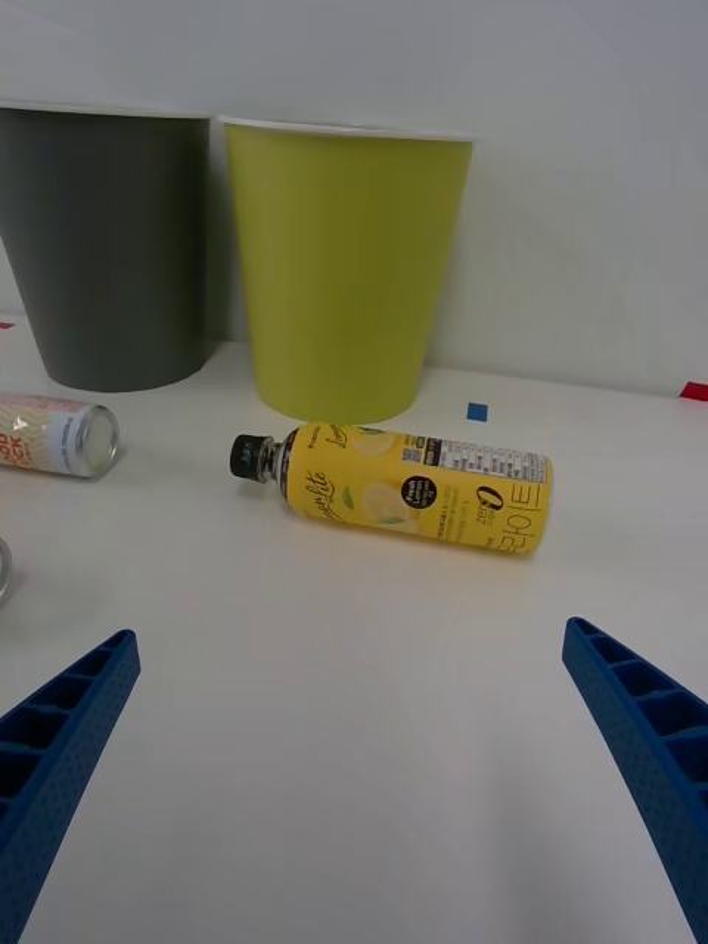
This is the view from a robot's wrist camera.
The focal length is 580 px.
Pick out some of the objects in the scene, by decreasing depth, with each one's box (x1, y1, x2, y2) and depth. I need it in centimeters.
1. dark gray bin: [0, 108, 209, 391], 45.0 cm
2. lime green bin: [226, 119, 472, 423], 42.1 cm
3. beverage can: [0, 392, 119, 478], 39.4 cm
4. yellow bottle: [230, 423, 552, 555], 35.1 cm

